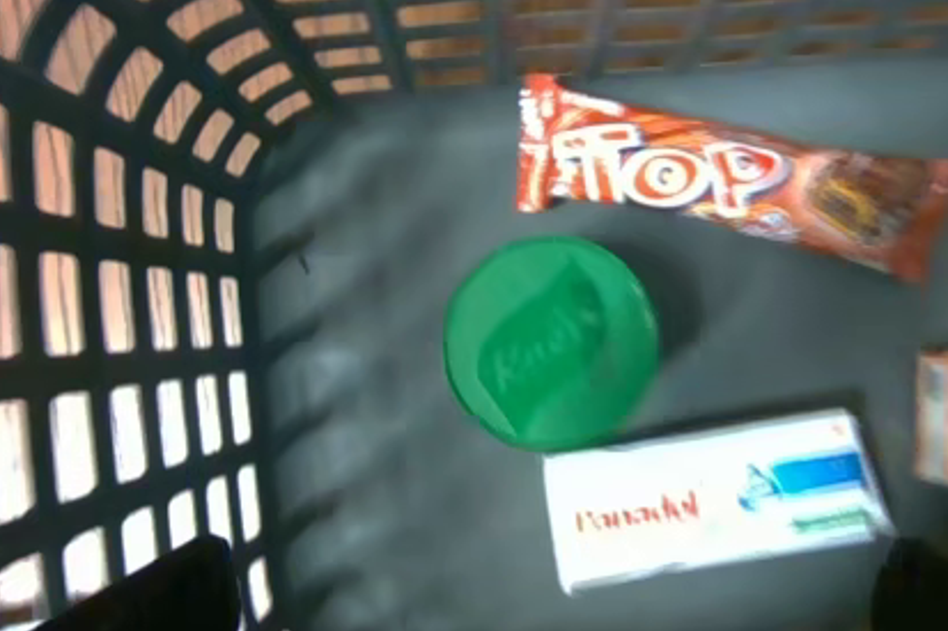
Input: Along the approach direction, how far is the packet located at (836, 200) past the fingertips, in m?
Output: 0.219 metres
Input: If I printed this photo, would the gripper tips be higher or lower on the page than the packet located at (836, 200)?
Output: lower
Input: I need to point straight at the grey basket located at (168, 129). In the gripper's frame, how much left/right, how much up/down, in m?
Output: 0.122 metres left and 0.023 metres up
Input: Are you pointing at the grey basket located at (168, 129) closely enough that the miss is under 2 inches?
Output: no
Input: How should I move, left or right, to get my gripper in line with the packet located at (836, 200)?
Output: right
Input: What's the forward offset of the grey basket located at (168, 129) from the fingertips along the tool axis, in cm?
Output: 16.2 centimetres
